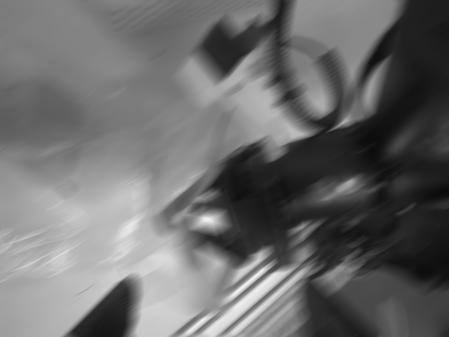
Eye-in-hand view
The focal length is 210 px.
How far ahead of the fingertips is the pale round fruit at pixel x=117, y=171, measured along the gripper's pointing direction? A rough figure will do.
~11 cm

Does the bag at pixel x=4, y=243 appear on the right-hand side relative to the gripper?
no

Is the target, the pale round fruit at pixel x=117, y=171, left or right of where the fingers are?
left

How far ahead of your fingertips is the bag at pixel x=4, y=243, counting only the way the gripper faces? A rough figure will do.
~10 cm

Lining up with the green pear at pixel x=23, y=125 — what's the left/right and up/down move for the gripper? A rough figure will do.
15 cm to the left, then 4 cm up

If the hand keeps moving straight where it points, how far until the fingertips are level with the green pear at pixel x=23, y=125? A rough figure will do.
~10 cm

